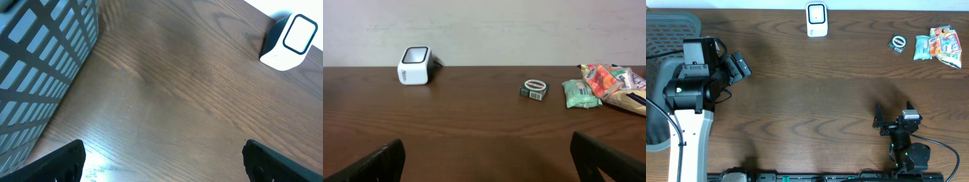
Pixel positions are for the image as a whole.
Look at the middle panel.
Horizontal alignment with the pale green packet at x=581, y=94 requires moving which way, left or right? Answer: right
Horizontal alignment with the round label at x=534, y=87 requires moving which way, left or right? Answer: right
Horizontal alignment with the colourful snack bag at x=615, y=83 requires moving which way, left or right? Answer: right
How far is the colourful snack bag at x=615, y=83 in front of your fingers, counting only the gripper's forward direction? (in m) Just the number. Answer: 0.25
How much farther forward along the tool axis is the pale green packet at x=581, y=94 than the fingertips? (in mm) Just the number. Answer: 274
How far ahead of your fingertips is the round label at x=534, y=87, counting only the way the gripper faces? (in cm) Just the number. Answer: 33
